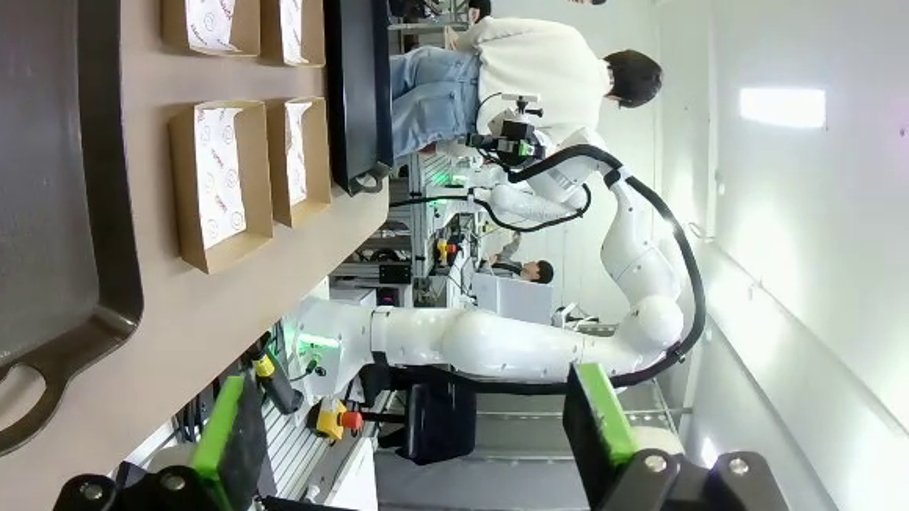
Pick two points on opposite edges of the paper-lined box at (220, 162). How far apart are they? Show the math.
Actual span ≈ 15.3 cm
Edges: (216, 103), (227, 265)
Span in the image = √((227 − 216)² + (265 − 103)²) = 162 px
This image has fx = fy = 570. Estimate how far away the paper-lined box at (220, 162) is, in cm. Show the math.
Depth = focal length × actual span / span in the image = 570 × 15.3 / 162 = 53.8 cm
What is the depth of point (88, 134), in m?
0.339
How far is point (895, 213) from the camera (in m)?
1.841
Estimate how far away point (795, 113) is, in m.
2.708
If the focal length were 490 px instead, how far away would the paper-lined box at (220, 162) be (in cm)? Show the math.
Depth = focal length × actual span / span in the image = 490 × 15.3 / 162 = 46.3 cm
